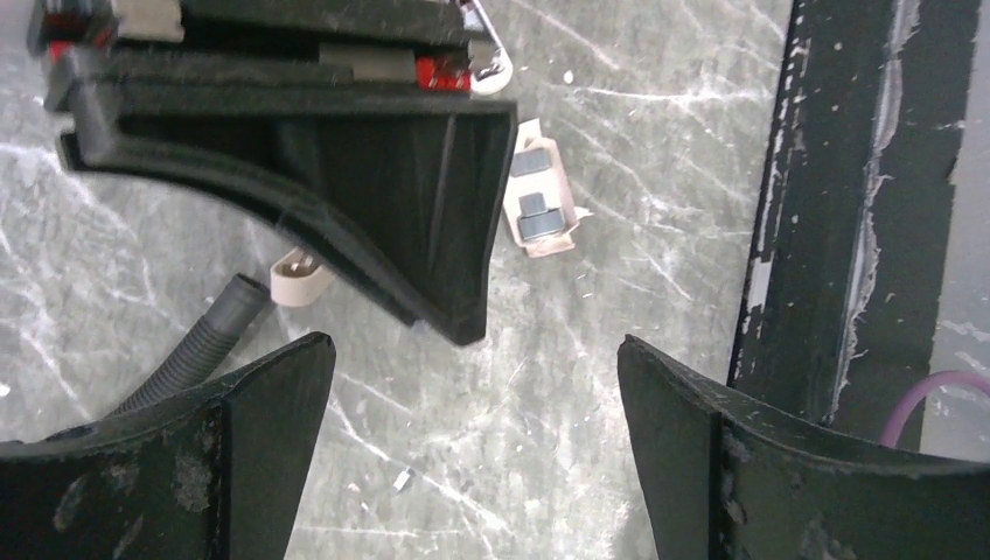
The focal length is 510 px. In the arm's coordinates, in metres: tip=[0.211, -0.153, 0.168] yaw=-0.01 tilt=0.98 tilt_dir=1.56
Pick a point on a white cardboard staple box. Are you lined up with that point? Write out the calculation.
White cardboard staple box: pixel (537, 186)
Going straight down, the gripper lands at: (475, 340)
Gap right in the picture ~ 0.031 m
Gap up in the picture ~ 0.091 m
Picture right, in the arm's axes = (cos(yaw), sin(yaw)) = (cos(-0.01), sin(-0.01)) = (1.000, -0.010)
Picture up, in the arm's axes = (-sin(yaw), cos(yaw)) = (0.010, 1.000)
Move = gap right * picture right + gap up * picture up = 0.031 * (1.000, -0.010) + 0.091 * (0.010, 1.000) = (0.032, 0.091) m
Goal = tip + move = (0.211, -0.153) + (0.032, 0.091) = (0.243, -0.062) m
Distance to move = sqrt(0.032**2 + 0.091**2) = 0.096 m
Lined up (within 0.02 m)? 0.096 >= 0.02, so no
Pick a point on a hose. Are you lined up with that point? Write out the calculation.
Hose: pixel (208, 343)
Going straight down, the gripper lands at: (475, 340)
Gap right in the picture ~ -0.155 m
Gap up in the picture ~ -0.007 m
Picture right, in the arm's axes = (cos(yaw), sin(yaw)) = (cos(-0.01), sin(-0.01)) = (1.000, -0.010)
Picture up, in the arm's axes = (-sin(yaw), cos(yaw)) = (0.010, 1.000)
Move = gap right * picture right + gap up * picture up = -0.155 * (1.000, -0.010) + (-0.007) * (0.010, 1.000) = (-0.155, -0.005) m
Goal = tip + move = (0.211, -0.153) + (-0.155, -0.005) = (0.056, -0.158) m
Distance to move = sqrt((-0.155)**2 + (-0.005)**2) = 0.155 m
Lined up (within 0.02 m)? 0.155 >= 0.02, so no
